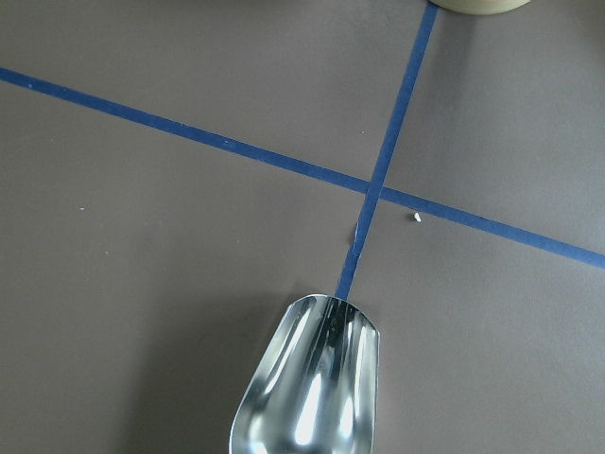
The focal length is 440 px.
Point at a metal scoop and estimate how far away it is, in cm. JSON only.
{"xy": [309, 397], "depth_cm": 31.0}
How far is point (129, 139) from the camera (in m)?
0.346
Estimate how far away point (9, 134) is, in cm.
34.7
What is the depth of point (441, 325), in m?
0.338
